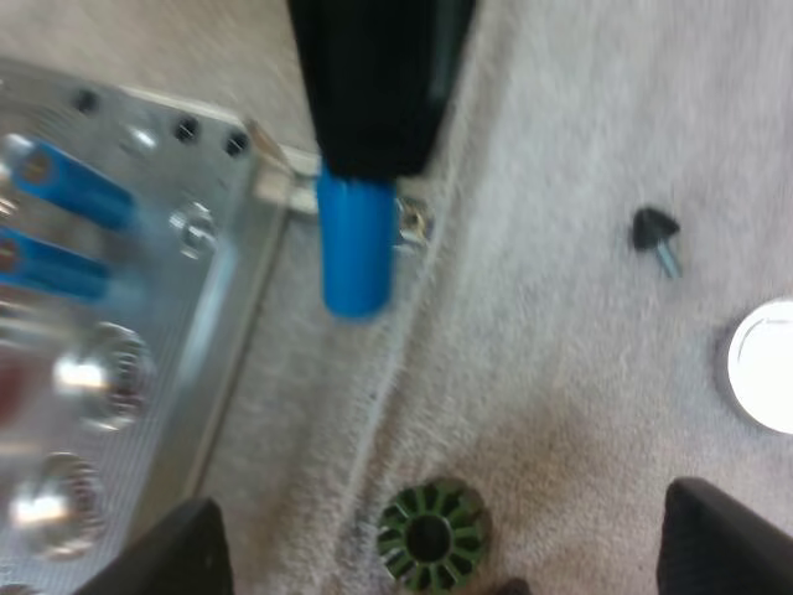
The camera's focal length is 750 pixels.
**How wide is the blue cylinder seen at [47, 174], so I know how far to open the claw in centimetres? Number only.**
1.6

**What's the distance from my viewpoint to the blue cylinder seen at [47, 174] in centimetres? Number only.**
25.5

